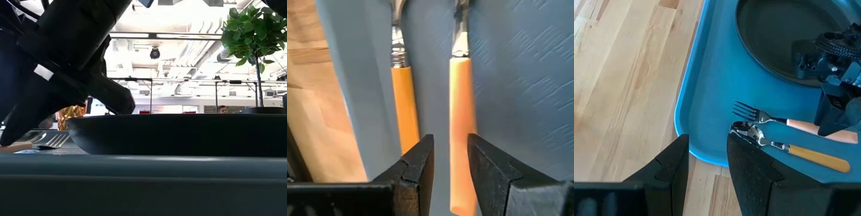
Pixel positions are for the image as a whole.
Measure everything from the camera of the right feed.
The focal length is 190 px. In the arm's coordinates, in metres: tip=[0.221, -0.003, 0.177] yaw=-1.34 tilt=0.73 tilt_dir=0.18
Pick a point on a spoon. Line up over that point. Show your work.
Spoon: at (787, 147)
Spot straight below the gripper: (694, 171)
Gap right in the image ≈ 0.145 m
Gap up in the image ≈ 0.034 m
Image right, in the arm's axes = (cos(yaw), sin(yaw)) = (cos(-1.34), sin(-1.34)) = (0.229, -0.973)
Image up, in the arm's axes = (-sin(yaw), cos(yaw)) = (0.973, 0.229)
Move = gap right × image right + gap up × image up = 0.145 × (0.229, -0.973) + 0.034 × (0.973, 0.229) = (0.066, -0.133) m
Goal = tip + move = (0.221, -0.003) + (0.066, -0.133) = (0.287, -0.136) m
Length of the move = √(0.066² + (-0.133)²) = 0.148 m
Lined up before the move (within 0.02 m)? 0.148 ≥ 0.02, so no
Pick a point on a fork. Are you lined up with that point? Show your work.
Fork: at (768, 119)
Spot straight below the gripper: (694, 171)
Gap right in the image ≈ 0.122 m
Gap up in the image ≈ 0.081 m
Image right, in the arm's axes = (cos(yaw), sin(yaw)) = (cos(-1.34), sin(-1.34)) = (0.229, -0.973)
Image up, in the arm's axes = (-sin(yaw), cos(yaw)) = (0.973, 0.229)
Move = gap right × image right + gap up × image up = 0.122 × (0.229, -0.973) + 0.081 × (0.973, 0.229) = (0.107, -0.100) m
Goal = tip + move = (0.221, -0.003) + (0.107, -0.100) = (0.328, -0.103) m
Length of the move = √(0.107² + (-0.100)²) = 0.146 m
Lined up (within 0.02 m)? 0.146 ≥ 0.02, so no
